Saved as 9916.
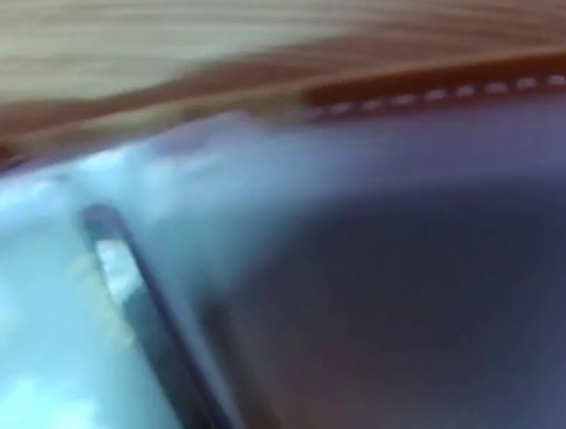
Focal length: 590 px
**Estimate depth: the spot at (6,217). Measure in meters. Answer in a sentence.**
Seen from the camera, the spot at (6,217) lies at a depth of 0.084 m.

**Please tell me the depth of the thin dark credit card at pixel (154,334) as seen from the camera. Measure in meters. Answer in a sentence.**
In camera coordinates, the thin dark credit card at pixel (154,334) has a depth of 0.085 m.

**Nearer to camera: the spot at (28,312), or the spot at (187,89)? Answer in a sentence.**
In this photo, of the spot at (28,312) and the spot at (187,89), the one closer to the camera is the spot at (187,89).

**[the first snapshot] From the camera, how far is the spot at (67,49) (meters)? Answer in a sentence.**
Seen from the camera, the spot at (67,49) lies at a depth of 0.068 m.

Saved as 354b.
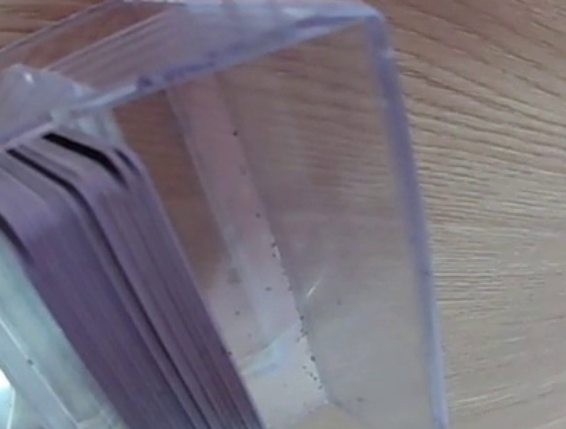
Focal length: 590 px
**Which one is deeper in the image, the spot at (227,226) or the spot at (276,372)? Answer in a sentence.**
For the spot at (276,372) versus the spot at (227,226), the deeper object is the spot at (276,372).

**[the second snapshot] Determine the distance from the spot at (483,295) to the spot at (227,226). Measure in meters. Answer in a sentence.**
From the spot at (483,295) to the spot at (227,226) it is 0.096 m.

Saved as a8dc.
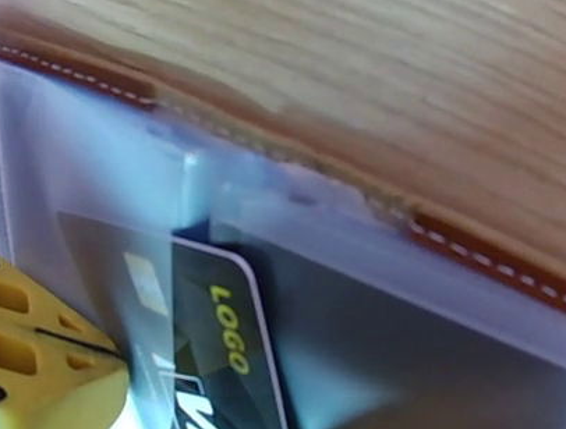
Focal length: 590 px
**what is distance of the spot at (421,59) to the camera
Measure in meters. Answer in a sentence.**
In this image, the depth of the spot at (421,59) is roughly 0.063 m.

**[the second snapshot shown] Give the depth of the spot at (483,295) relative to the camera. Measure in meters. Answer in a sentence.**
In camera coordinates, the spot at (483,295) has a depth of 0.187 m.

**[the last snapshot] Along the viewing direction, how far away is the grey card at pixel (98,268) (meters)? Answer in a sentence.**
The range from the camera to the grey card at pixel (98,268) is 0.110 m.

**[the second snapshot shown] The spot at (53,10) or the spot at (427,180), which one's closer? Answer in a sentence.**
In the depth comparison of the spot at (427,180) and the spot at (53,10), the closer one is the spot at (53,10).

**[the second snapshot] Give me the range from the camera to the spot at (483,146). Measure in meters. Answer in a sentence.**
In camera coordinates, the spot at (483,146) has a depth of 0.159 m.

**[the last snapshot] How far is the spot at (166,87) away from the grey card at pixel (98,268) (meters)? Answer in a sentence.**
As the crow flies, the spot at (166,87) to the grey card at pixel (98,268) is 0.042 m.

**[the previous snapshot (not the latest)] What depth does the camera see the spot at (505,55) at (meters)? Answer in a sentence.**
The range from the camera to the spot at (505,55) is 0.148 m.

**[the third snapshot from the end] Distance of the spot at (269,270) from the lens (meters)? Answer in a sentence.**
The spot at (269,270) sits 0.073 m from the camera.

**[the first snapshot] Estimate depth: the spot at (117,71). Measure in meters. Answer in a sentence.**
The distance from the camera to the spot at (117,71) is 0.068 m.

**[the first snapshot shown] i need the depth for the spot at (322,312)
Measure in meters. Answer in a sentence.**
Looking through the camera, the spot at (322,312) is about 0.073 m away.

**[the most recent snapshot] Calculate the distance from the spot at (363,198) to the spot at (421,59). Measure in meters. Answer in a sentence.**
The direct distance between the spot at (363,198) and the spot at (421,59) works out to 0.020 m.

